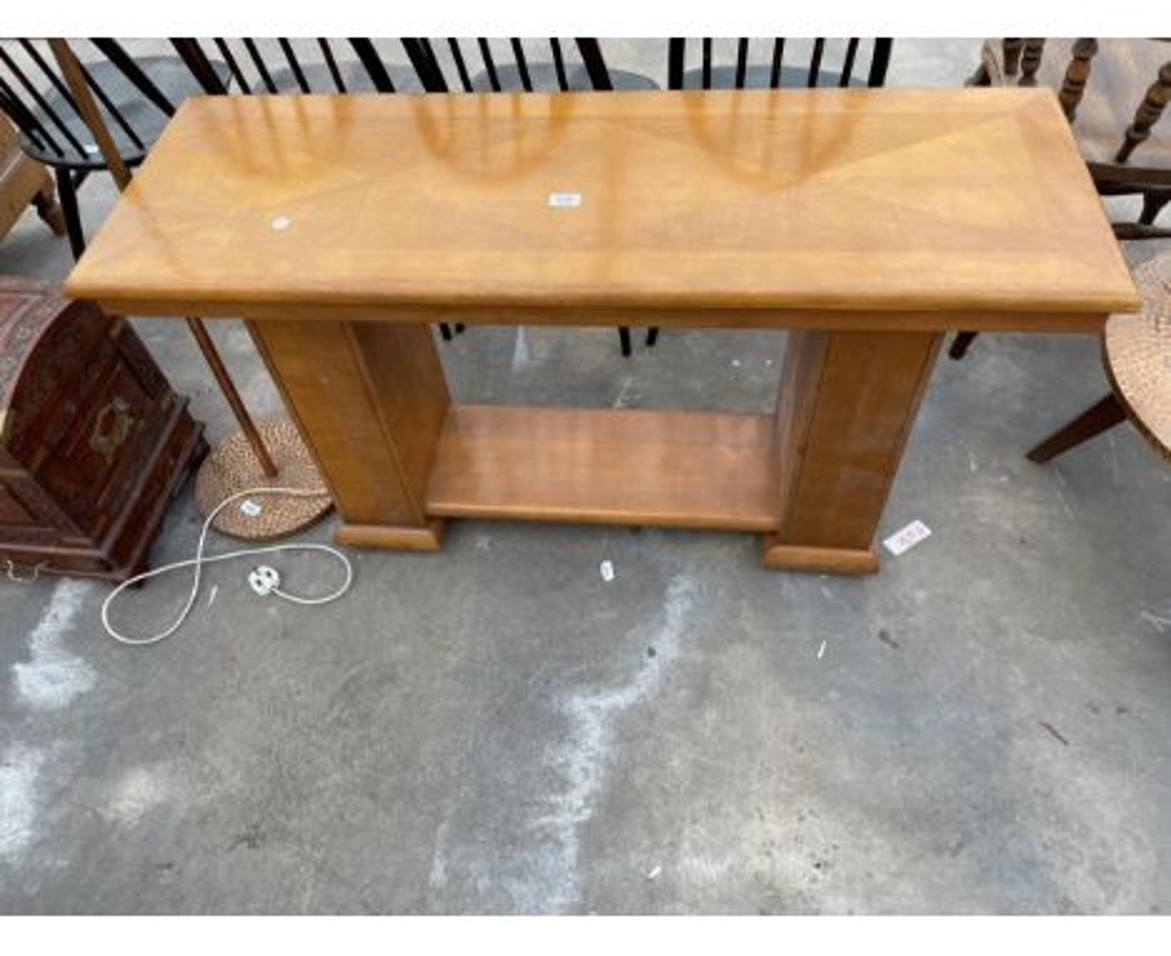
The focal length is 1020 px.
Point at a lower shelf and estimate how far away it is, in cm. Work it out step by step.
Position in the image: (606, 466)
Edge pixels: (436, 461), (776, 474)
Size in the image = sqrt((776 - 436)^2 + (474 - 461)^2) = 340 px
Actual size: about 62.7 cm
Depth = focal length * actual size / size in the image = 1020 * 62.7 / 340 = 188.1 cm
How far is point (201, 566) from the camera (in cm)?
190.6
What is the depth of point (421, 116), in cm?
149.8
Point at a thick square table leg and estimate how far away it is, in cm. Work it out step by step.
Position in the image: (841, 441)
Edge pixels: (809, 569), (871, 334)
Size in the image = sqrt((871 - 809)^2 + (569 - 334)^2) = 243 px
Actual size: about 37.5 cm
Depth = focal length * actual size / size in the image = 1020 * 37.5 / 243 = 157.4 cm
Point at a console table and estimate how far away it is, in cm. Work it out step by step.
Position in the image: (616, 256)
Edge pixels: (68, 286), (1127, 279)
Size in the image = sqrt((1127 - 68)^2 + (286 - 279)^2) = 1059 px
Actual size: about 145.2 cm
Depth = focal length * actual size / size in the image = 1020 * 145.2 / 1059 = 139.9 cm
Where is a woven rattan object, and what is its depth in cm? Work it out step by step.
Position in the image: (248, 474)
Edge pixels: (196, 491), (321, 479)
Size in the image = sqrt((321 - 196)^2 + (491 - 479)^2) = 126 px
Actual size: about 24.6 cm
Depth = focal length * actual size / size in the image = 1020 * 24.6 / 126 = 199.1 cm
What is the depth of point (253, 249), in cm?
133.7
